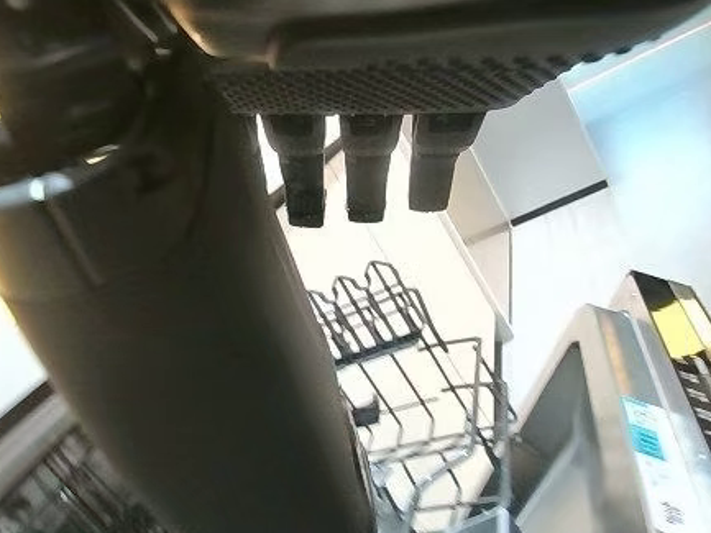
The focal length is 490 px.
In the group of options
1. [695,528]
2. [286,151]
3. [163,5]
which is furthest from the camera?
[695,528]

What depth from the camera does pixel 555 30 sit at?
0.200ft

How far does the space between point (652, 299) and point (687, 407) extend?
130 millimetres

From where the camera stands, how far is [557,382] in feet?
1.563

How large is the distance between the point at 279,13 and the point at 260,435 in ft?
0.169

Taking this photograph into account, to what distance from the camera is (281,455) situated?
7.0cm

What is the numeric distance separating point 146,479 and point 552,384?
1.543 ft

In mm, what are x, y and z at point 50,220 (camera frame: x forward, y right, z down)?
(50, -32, -5)

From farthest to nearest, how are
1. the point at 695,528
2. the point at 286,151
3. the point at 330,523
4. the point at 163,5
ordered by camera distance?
the point at 695,528
the point at 286,151
the point at 330,523
the point at 163,5

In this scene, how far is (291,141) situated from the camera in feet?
0.467

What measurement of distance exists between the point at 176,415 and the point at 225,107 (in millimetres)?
39

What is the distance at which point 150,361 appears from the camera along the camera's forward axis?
5.9 cm

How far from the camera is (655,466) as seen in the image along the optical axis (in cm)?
27.9

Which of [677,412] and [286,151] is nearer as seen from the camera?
[286,151]

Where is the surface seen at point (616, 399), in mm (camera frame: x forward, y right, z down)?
(338, 169, 88)

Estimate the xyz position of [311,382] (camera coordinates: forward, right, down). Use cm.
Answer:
(7.1, -0.7, 1.7)

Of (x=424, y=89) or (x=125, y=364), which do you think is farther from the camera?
(x=424, y=89)

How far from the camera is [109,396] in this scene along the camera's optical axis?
6.0cm

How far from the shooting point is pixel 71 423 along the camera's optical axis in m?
0.382

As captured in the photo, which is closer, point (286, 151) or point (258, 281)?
point (258, 281)

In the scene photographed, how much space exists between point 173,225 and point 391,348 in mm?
432

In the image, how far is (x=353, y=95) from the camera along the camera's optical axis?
92mm
